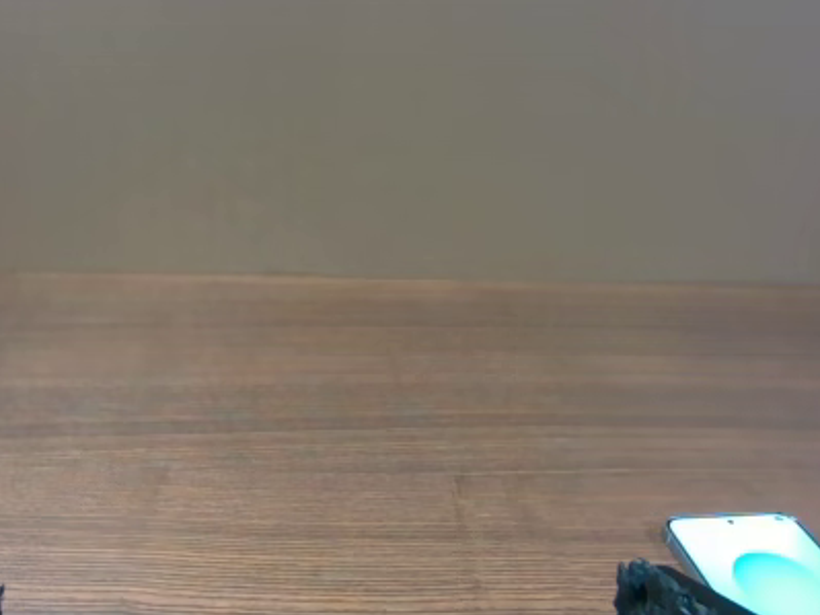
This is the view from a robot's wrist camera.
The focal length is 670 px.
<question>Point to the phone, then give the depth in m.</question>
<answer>(784, 572), 0.31 m</answer>
